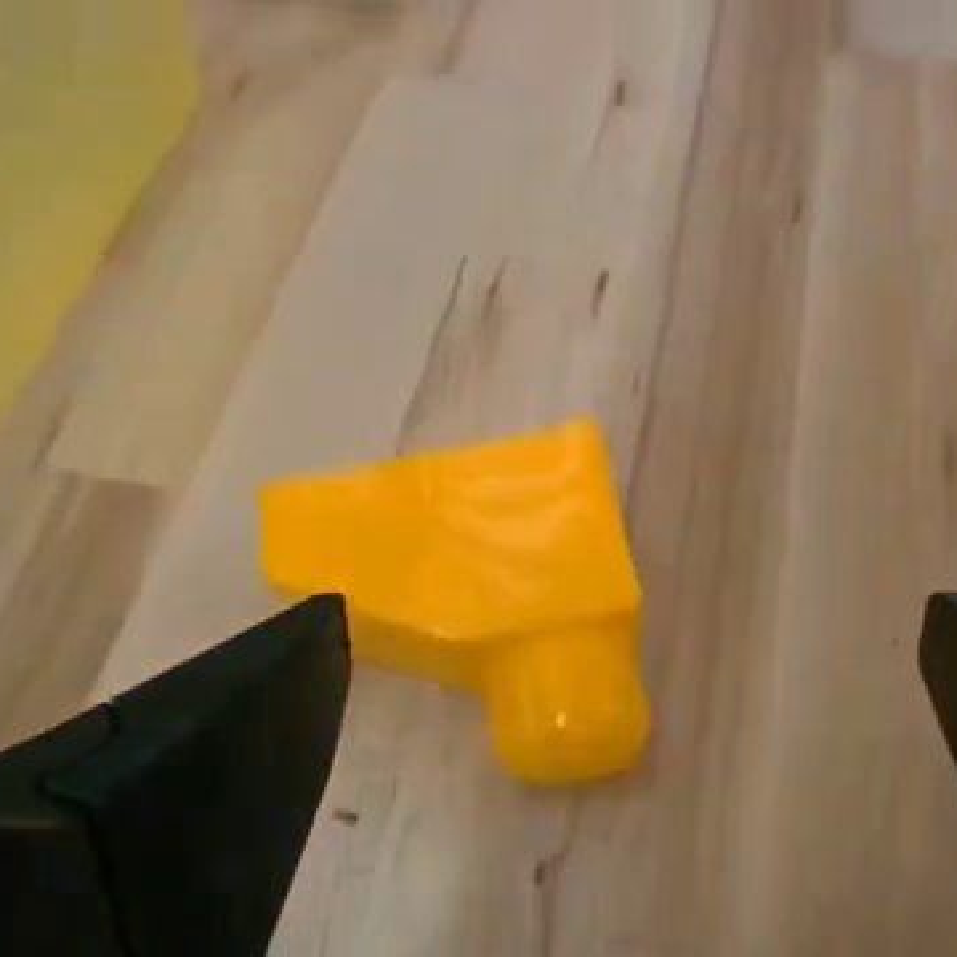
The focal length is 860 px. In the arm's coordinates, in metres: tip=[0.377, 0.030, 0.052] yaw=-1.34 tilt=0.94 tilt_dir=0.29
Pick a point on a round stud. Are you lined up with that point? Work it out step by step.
Round stud: at (567, 711)
Spot straight below the gripper: (652, 739)
Offset right in the image ≈ -0.014 m
Offset up in the image ≈ 0.002 m
Image right, in the arm's axes = (cos(yaw), sin(yaw)) = (cos(-1.34), sin(-1.34)) = (0.229, -0.973)
Image up, in the arm's axes = (-sin(yaw), cos(yaw)) = (0.973, 0.229)
Move = offset right * image right + offset up * image up = -0.014 * (0.229, -0.973) + 0.002 * (0.973, 0.229) = (-0.001, 0.014) m
New position = tip + move = (0.377, 0.030) + (-0.001, 0.014) = (0.376, 0.044) m
Length of the move = sqrt((-0.001)^2 + 0.014^2) = 0.014 m
Lined up (within 0.02 m)? 0.014 < 0.02, so yes
